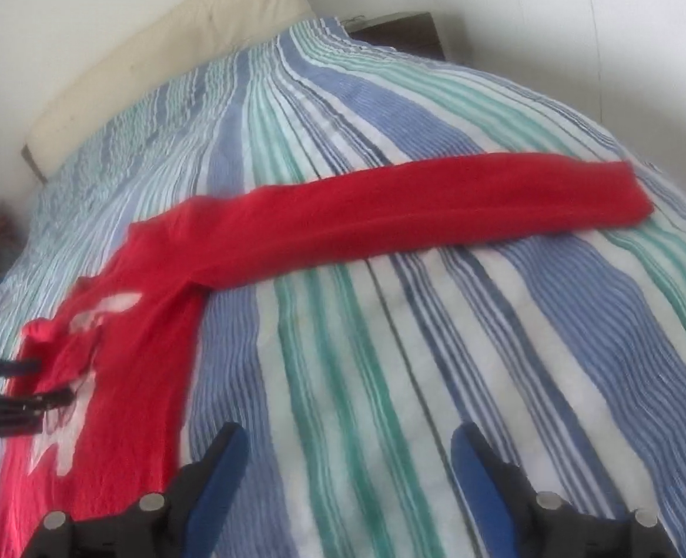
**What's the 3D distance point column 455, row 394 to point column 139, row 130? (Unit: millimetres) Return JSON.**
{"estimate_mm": 1571}

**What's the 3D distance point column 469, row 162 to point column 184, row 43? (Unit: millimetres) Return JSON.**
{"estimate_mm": 1647}

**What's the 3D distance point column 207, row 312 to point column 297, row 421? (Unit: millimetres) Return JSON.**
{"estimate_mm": 132}

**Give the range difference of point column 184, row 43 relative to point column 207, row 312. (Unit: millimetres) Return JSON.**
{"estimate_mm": 1010}

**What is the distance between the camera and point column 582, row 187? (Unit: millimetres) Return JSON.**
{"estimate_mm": 203}

